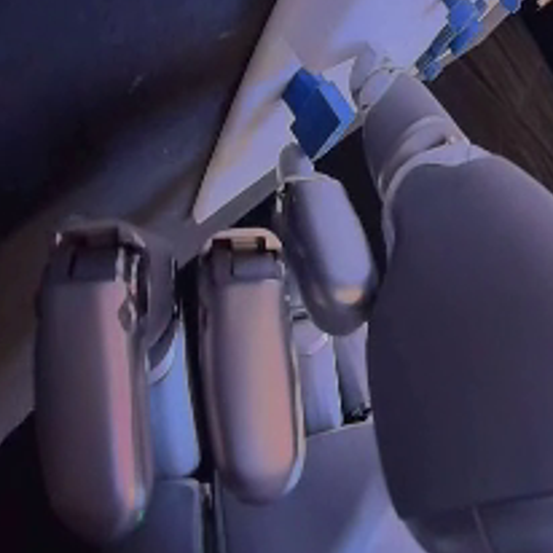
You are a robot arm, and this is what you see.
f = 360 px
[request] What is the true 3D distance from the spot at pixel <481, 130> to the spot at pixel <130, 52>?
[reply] 131.7 centimeters
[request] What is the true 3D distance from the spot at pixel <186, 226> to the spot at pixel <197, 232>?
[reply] 2.2 centimeters
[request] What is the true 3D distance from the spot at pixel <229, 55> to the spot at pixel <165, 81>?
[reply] 2.3 centimeters
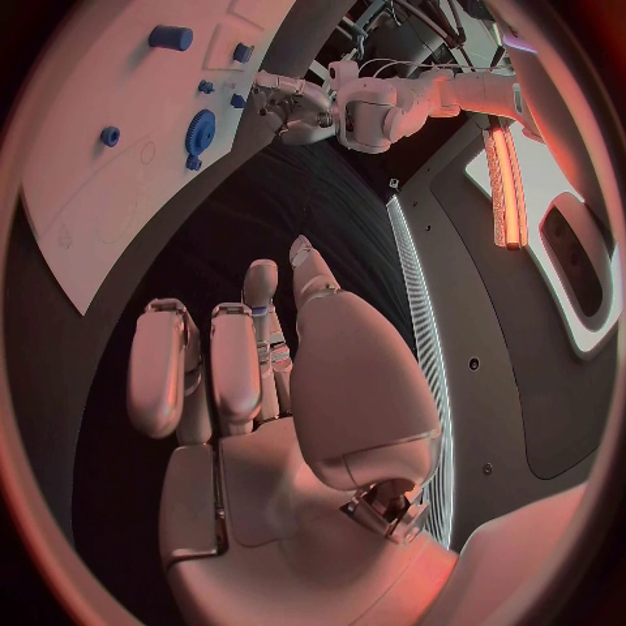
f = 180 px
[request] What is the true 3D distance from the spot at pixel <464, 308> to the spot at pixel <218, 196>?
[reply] 181.1 centimeters
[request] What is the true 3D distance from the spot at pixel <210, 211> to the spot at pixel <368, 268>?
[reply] 110.3 centimeters
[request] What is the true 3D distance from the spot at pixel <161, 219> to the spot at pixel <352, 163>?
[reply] 312.2 centimeters
